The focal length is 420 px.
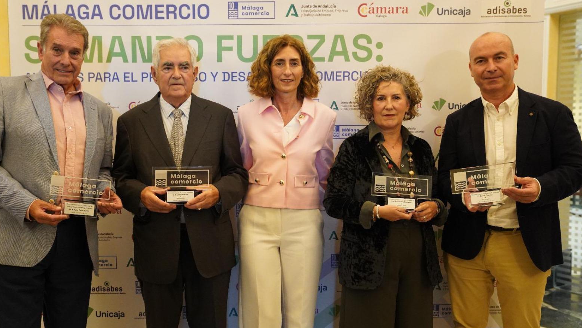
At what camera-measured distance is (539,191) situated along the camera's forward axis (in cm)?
218

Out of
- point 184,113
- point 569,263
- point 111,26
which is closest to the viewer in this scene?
point 184,113

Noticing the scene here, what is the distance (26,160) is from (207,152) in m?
0.88

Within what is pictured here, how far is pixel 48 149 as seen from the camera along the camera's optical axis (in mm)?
2043

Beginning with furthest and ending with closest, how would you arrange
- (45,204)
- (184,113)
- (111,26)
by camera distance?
(111,26) > (184,113) > (45,204)

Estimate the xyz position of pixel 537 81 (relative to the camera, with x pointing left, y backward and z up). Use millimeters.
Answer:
(-1785, -3063, 597)

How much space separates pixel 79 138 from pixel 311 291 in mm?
1519

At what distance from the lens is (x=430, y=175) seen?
220 centimetres

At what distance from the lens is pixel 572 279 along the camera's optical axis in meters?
4.58

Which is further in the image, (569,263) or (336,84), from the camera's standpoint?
(569,263)

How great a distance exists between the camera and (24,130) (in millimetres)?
2010

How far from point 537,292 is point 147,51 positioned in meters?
2.94

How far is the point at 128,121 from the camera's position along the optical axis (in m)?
2.31

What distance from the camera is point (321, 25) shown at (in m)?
3.01

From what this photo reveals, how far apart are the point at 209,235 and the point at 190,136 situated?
0.55 metres

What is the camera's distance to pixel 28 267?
199 centimetres

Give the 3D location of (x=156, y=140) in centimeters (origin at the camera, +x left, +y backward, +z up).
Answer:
(73, -224, 12)

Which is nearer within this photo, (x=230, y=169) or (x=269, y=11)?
(x=230, y=169)

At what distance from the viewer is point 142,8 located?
298cm

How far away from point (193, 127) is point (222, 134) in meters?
0.17

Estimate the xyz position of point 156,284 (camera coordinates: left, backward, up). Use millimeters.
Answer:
(725, -2227, -647)

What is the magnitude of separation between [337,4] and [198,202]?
70.6 inches
